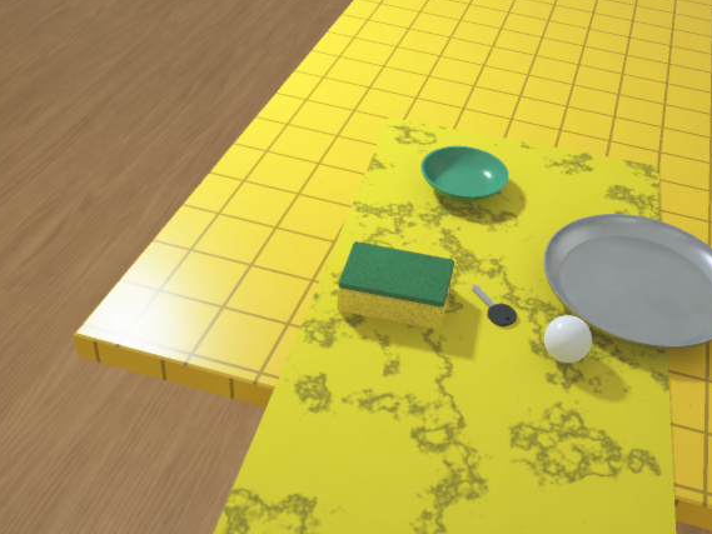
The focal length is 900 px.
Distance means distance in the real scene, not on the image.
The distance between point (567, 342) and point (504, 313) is 79 mm.
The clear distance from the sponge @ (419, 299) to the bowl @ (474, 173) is 114 mm.
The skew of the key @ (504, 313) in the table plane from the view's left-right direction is 60 degrees.
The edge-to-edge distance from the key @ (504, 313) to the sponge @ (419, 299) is 20 mm.
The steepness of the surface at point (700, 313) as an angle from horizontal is 0 degrees.
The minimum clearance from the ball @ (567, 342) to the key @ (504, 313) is 36 mm.
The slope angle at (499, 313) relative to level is 1 degree.
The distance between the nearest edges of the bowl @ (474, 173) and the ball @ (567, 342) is 184 mm.
